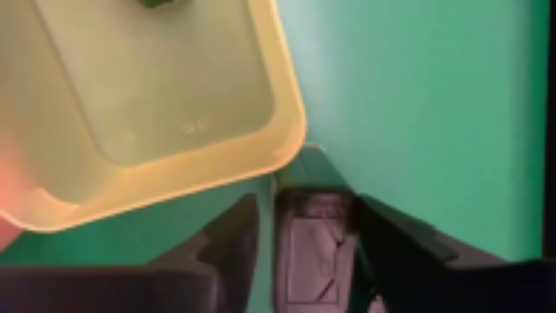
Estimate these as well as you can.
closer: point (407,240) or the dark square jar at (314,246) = point (407,240)
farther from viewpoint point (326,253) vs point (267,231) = point (267,231)
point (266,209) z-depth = 18.9 cm
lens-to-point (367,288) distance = 11.2 cm
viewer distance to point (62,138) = 14.9 cm
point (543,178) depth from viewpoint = 19.9 cm
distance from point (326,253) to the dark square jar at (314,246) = 0.6 cm
